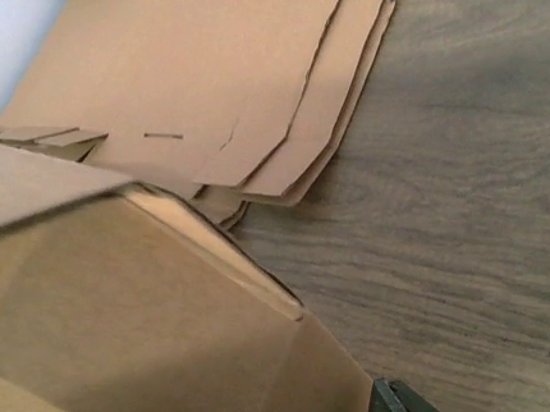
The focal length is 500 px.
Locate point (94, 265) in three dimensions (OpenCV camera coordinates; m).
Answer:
(-0.023, 0.008, 0.063)

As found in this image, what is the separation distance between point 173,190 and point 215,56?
15.0cm

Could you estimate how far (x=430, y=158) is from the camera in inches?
12.56

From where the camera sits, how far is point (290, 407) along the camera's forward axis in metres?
0.083

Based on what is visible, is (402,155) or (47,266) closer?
(47,266)

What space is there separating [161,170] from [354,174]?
0.188 m

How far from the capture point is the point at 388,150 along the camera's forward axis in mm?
339

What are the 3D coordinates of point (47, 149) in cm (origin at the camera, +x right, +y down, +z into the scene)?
(-25.6, -6.4, 55.1)

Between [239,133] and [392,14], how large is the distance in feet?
0.493

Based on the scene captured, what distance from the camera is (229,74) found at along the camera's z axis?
46.4 cm

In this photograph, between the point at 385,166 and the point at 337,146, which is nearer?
the point at 385,166

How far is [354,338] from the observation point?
290 mm

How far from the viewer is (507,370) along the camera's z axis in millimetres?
242

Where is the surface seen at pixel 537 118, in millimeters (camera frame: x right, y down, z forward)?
(150, -50, 294)

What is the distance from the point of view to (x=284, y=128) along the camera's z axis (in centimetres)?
38.9

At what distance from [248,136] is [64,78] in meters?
0.383

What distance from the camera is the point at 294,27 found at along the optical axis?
441mm

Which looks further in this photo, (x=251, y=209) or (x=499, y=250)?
(x=251, y=209)

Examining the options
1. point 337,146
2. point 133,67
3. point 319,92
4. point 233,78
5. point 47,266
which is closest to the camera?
point 47,266

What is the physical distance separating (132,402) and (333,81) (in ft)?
1.143

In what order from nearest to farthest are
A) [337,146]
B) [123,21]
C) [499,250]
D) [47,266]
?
[47,266] < [499,250] < [337,146] < [123,21]

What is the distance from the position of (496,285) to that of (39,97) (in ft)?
2.081

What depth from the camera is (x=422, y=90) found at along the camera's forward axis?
347 mm
